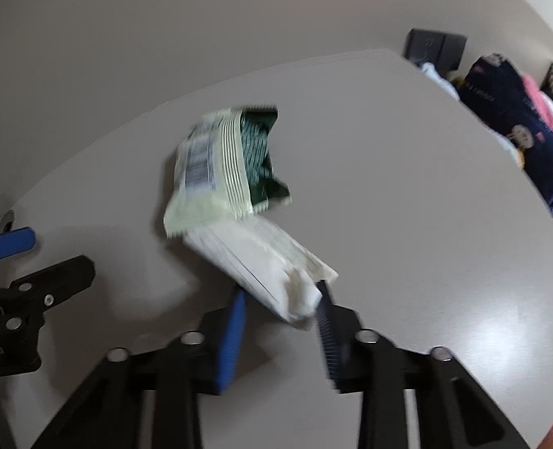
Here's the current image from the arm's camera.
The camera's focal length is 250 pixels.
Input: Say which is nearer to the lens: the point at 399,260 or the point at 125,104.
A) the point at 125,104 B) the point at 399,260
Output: B
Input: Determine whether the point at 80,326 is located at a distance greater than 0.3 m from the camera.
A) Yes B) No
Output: B
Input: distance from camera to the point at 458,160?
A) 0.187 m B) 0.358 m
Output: A
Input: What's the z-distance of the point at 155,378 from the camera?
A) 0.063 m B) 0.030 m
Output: A
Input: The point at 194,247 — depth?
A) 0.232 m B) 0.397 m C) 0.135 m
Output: C
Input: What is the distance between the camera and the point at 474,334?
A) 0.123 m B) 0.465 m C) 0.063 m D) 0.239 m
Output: A
